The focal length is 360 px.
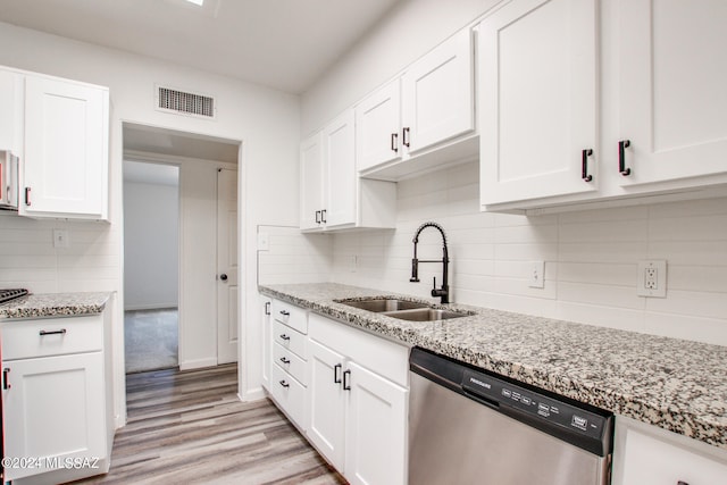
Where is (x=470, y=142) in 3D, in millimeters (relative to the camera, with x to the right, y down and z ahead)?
(458, -426, 1529)

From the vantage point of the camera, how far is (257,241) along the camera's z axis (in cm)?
289

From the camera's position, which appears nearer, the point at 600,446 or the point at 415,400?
the point at 600,446

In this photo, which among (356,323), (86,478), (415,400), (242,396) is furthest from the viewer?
(242,396)

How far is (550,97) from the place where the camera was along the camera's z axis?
1162mm

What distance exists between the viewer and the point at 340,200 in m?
2.42

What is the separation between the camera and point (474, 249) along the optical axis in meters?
1.80

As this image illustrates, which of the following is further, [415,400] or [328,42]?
[328,42]

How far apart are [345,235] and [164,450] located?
1865 mm

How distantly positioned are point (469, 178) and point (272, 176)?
1.75m

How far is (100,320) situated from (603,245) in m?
2.33

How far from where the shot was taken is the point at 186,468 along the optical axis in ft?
6.39

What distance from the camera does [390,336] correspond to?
53.4 inches

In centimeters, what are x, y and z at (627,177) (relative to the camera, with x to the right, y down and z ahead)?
(73, -18, 99)

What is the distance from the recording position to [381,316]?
154cm

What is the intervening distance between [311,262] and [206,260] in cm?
144

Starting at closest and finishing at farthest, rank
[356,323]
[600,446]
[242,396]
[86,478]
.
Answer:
[600,446]
[356,323]
[86,478]
[242,396]

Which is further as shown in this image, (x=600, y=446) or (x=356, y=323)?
(x=356, y=323)

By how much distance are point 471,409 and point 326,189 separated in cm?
189

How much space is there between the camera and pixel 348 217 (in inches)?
91.5

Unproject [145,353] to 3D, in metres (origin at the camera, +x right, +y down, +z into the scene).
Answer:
(-2.44, 1.25, 4.02)

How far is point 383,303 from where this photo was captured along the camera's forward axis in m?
2.22

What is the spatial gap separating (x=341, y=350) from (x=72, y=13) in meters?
2.43
